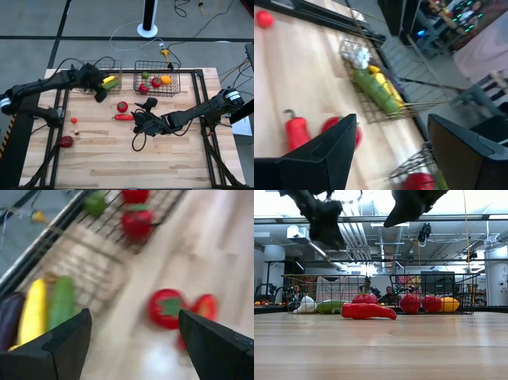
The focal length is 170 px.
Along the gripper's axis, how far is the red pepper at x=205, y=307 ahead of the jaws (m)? 0.170m.
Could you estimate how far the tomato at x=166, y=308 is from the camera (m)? 0.260m.
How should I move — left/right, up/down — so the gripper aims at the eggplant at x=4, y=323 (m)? 0.191m to the left / 0.088m down.
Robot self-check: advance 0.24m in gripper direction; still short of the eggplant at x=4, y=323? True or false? False.
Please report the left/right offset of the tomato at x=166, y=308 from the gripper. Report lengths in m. 0.059m to the right.
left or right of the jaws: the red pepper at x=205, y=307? Right.
